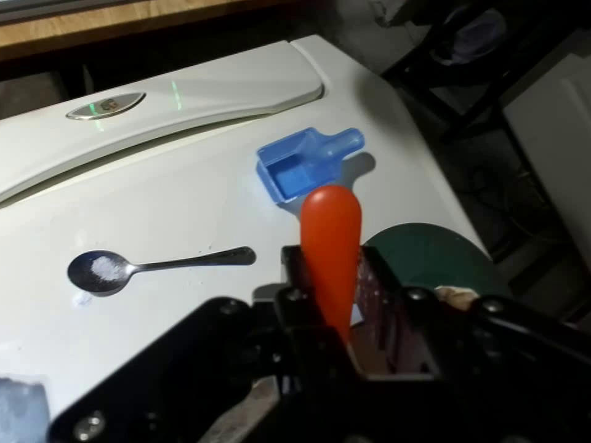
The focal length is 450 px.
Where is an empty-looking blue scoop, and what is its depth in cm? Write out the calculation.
Location: (300, 160)
Opposite edges: (262, 180), (363, 136)
Apparent size = √((363 - 262)² + (180 - 136)²) = 110 px
Real size ≈ 11.8 cm
Depth = focal length · real size / apparent size = 450 · 11.8 / 110 = 48.3 cm
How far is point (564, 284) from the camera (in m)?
1.663
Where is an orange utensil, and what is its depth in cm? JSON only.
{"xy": [330, 207], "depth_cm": 15.6}
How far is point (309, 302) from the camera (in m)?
0.126
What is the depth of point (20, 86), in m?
1.328
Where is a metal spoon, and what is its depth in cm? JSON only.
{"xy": [100, 271], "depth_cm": 42.3}
